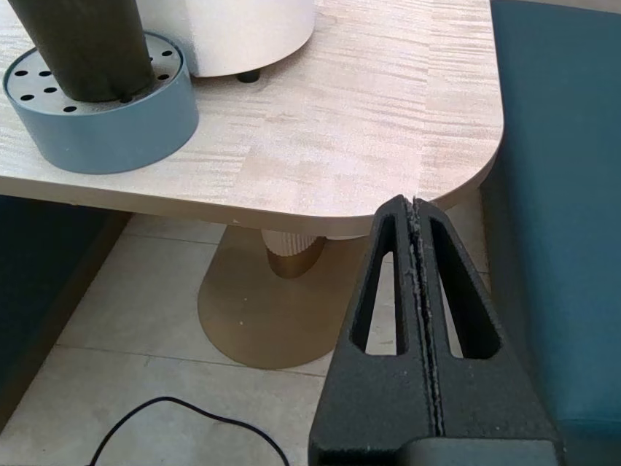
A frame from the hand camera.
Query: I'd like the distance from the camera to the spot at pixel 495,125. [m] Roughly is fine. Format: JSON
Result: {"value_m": 0.39}
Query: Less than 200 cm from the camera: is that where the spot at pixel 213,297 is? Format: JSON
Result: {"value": true}
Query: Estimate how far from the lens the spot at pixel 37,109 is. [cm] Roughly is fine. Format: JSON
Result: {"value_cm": 33}
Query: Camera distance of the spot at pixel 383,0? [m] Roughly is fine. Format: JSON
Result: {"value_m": 0.55}
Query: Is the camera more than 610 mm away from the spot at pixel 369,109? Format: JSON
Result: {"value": false}
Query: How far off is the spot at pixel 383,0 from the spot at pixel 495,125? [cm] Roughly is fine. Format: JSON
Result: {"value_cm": 25}
